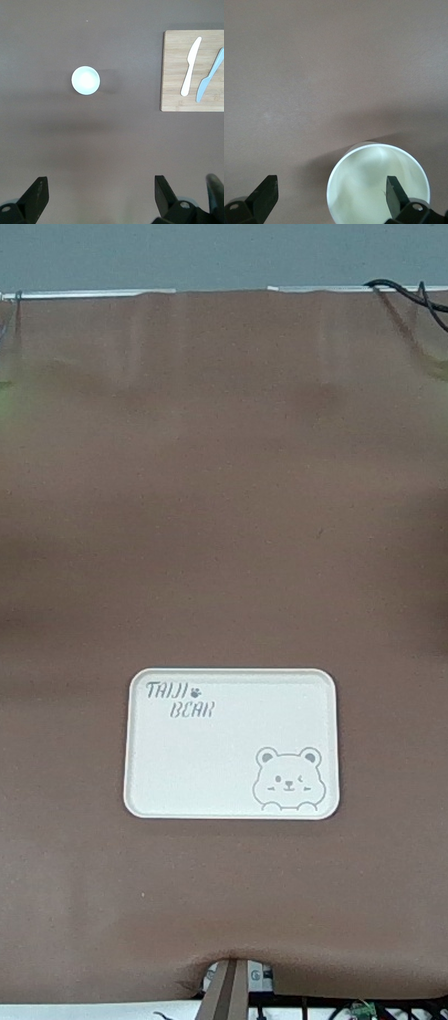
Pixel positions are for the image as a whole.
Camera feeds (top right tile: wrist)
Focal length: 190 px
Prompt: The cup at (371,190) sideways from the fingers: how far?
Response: About 1.6in right.

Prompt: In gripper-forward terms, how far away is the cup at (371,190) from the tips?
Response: Something like 1.7in.

